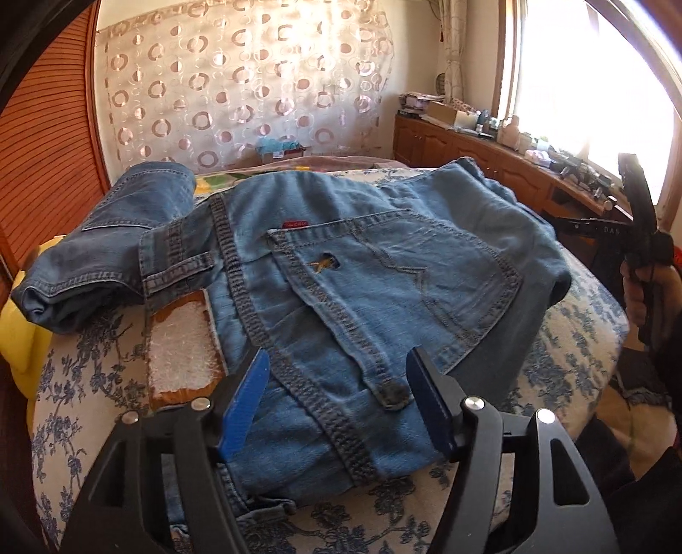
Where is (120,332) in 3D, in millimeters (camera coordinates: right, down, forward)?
(-190, 43, 167)

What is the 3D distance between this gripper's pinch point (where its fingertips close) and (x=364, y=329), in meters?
0.023

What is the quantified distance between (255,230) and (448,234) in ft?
0.542

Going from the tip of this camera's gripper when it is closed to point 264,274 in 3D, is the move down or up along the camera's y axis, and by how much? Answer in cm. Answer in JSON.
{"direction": "up", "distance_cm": 4.1}

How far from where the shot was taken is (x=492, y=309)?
0.521 feet

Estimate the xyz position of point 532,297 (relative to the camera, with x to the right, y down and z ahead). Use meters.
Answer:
(0.136, 0.010, 0.149)

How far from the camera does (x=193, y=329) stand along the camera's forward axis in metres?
0.145

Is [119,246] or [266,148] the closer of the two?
[119,246]

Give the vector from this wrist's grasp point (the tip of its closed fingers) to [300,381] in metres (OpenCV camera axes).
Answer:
(-0.019, 0.015, -0.005)

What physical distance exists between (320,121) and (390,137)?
649 mm

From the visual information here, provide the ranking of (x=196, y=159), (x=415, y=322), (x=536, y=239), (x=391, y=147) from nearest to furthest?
1. (x=415, y=322)
2. (x=536, y=239)
3. (x=196, y=159)
4. (x=391, y=147)

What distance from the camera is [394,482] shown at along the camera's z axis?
0.109m

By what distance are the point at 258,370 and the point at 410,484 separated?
103 millimetres

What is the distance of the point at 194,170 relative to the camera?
1.662 metres

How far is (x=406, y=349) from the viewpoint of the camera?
140 millimetres

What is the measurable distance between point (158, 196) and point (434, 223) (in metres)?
0.301

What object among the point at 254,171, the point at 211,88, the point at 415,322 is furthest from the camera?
the point at 211,88

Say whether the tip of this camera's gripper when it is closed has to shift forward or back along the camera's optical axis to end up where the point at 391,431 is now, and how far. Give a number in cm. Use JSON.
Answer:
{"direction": "back", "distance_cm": 2.4}

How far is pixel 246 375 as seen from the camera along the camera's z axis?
0.088 metres

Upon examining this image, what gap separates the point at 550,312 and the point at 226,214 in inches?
12.29

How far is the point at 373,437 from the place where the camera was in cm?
10.4

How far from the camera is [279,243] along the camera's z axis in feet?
0.626

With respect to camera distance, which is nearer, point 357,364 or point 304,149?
point 357,364

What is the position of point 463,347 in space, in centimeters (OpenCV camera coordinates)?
(7.5, 3.9, 14.3)

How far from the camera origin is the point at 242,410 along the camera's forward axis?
0.077 m

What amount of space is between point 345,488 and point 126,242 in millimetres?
245

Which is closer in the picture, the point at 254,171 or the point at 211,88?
the point at 254,171
